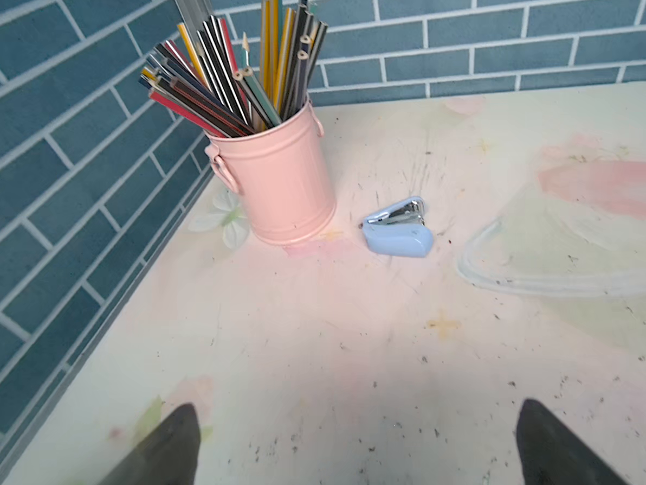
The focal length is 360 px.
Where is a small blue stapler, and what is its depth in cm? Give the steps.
Position in the image: (395, 229)
Endpoints: (368, 246), (425, 223)
Size in pixels = √((425 - 368)² + (246 - 223)²) = 61 px
Actual size ≈ 5.3 cm
Depth = focal length × actual size / size in pixels = 360 × 5.3 / 61 = 31.3 cm
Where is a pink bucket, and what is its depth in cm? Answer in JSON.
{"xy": [269, 166], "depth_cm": 30.5}
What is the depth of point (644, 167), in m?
0.349
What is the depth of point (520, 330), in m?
0.259
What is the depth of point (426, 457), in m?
0.216
